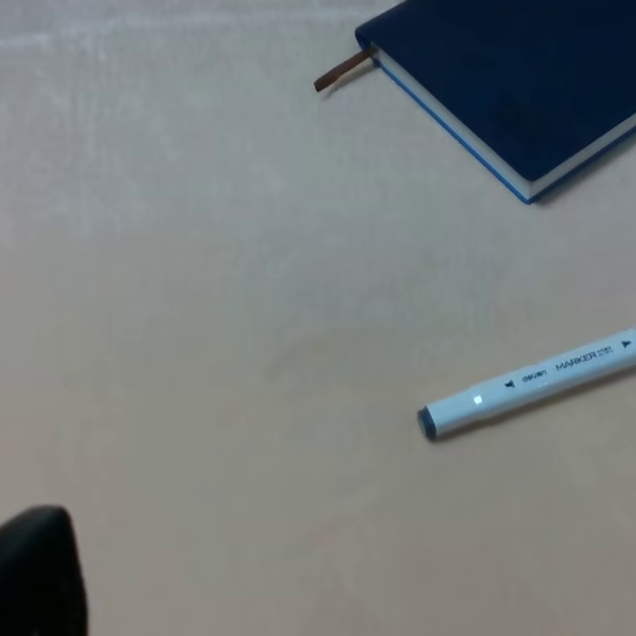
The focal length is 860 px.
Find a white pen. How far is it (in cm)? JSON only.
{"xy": [534, 384], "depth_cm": 39.7}
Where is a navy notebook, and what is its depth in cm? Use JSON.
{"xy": [536, 84], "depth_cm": 48.4}
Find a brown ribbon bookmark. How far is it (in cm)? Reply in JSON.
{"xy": [337, 72], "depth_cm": 49.3}
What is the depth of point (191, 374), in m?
0.408
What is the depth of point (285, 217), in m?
0.452
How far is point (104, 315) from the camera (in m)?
0.422
